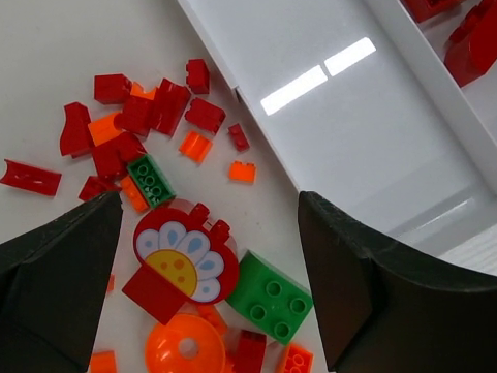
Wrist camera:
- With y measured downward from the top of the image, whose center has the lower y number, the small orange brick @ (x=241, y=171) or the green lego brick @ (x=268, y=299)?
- The small orange brick.
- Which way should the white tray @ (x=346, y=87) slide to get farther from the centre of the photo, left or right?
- Right.
